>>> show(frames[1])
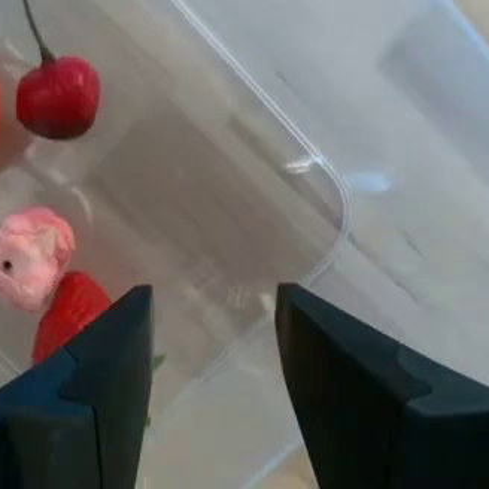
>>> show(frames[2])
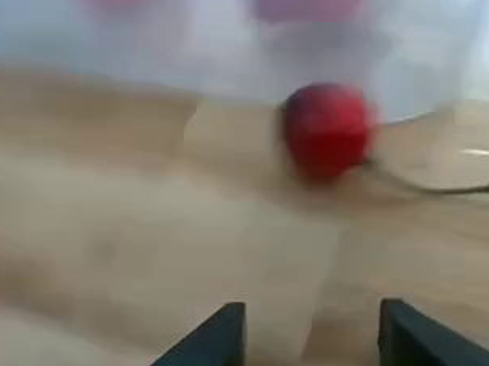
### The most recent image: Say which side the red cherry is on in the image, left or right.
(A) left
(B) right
(B) right

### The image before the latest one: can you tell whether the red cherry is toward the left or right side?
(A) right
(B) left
(B) left

